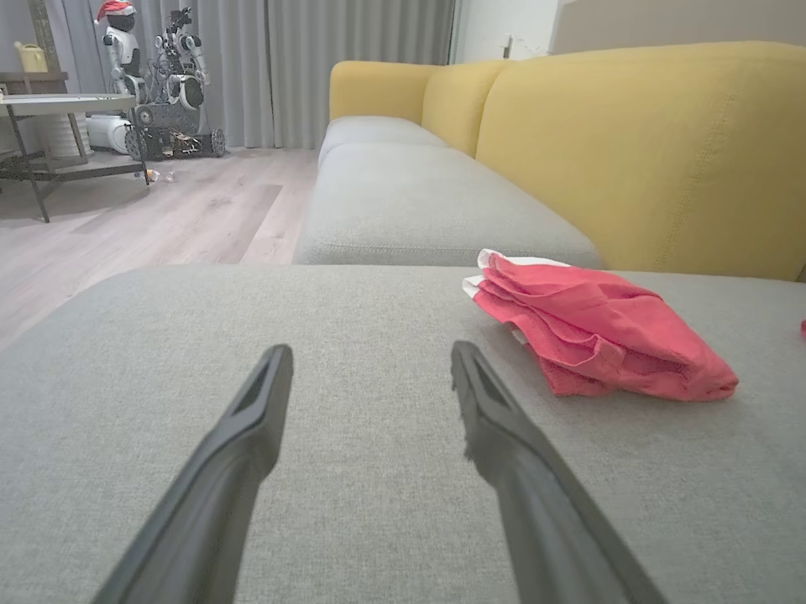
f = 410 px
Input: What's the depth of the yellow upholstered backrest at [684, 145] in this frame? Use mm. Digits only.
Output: 622
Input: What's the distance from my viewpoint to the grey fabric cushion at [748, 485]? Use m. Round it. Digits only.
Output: 0.25
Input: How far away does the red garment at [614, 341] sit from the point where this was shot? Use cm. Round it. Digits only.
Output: 28
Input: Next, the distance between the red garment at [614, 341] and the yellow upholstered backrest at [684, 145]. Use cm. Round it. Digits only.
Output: 56
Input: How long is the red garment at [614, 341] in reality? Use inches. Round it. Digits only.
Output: 6
